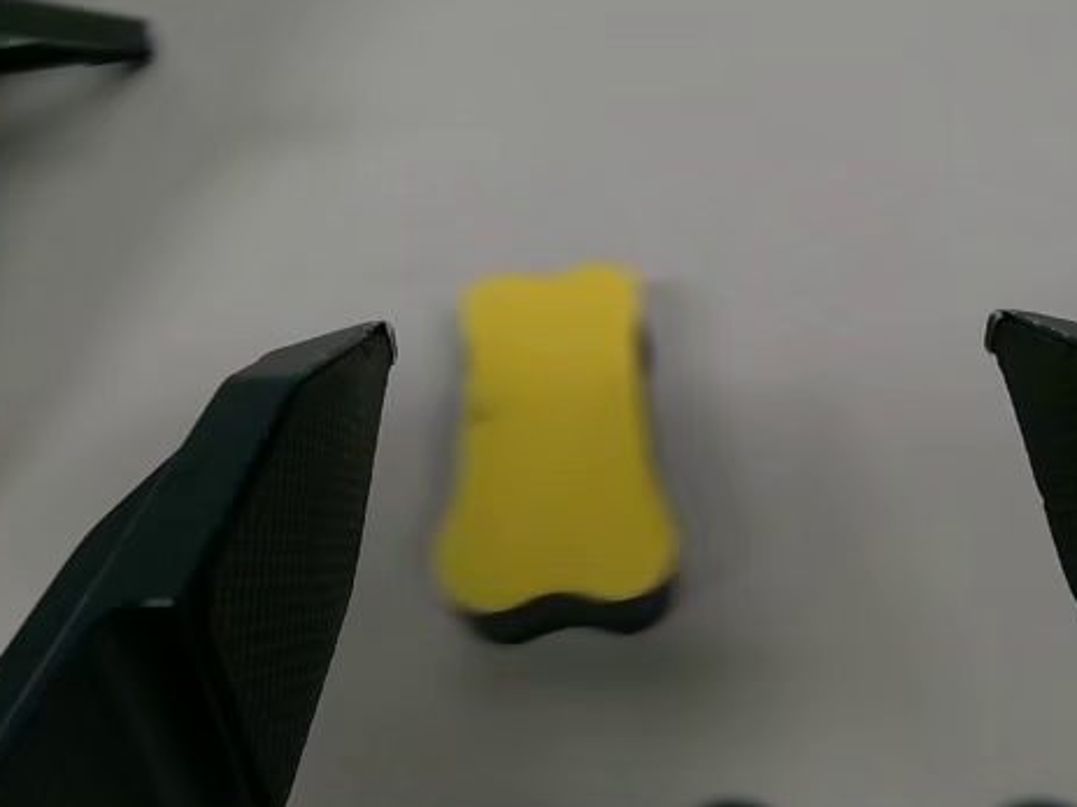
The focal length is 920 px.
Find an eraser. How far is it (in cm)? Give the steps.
Pixel: (554, 447)
Opposite edges: (532, 278), (563, 628)
Span in pixels = √((563 − 532)² + (628 − 278)²) = 351 px
Real span ≈ 5.9 cm
Distance from the camera = focal length × real span ÷ span in pixels = 920 × 5.9 ÷ 351 = 15.5 cm
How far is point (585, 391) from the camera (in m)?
0.15
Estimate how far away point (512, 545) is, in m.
0.13
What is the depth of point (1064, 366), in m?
0.09
